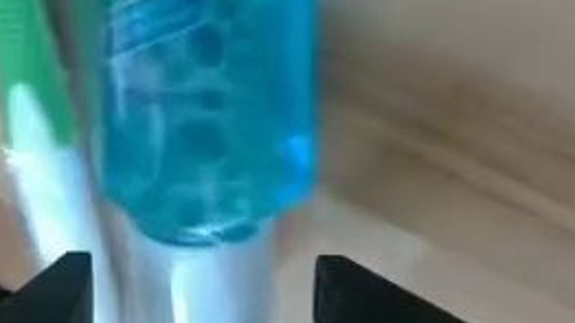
Measured from the camera, the surface at (80, 242) is twelve centimetres away.
Judging by eye, the surface at (257, 91) is nine centimetres from the camera.
Measured from the camera, the surface at (275, 159) is ten centimetres away.
The surface at (189, 78) has a depth from the camera of nine centimetres.
